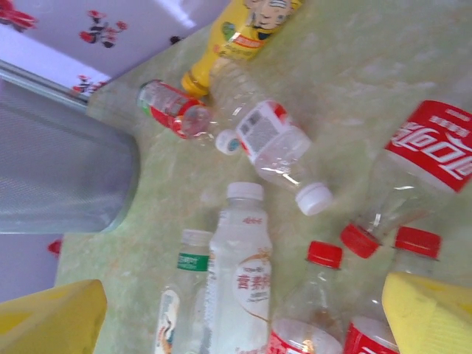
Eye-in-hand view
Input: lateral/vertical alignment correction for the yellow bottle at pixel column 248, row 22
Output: Right: 0.010 m / up: 0.098 m
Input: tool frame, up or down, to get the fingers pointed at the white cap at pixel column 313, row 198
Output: Down
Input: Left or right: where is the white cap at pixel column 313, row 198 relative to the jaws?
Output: Right
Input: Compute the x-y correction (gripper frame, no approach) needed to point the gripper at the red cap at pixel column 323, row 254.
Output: Right: 0.072 m / down: 0.091 m
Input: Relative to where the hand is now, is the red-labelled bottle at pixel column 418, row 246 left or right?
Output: Right
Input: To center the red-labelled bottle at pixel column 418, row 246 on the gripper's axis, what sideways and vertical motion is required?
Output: Right: 0.132 m / down: 0.063 m
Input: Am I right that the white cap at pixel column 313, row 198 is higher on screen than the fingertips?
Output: Yes
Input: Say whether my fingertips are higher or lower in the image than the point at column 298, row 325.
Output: Higher
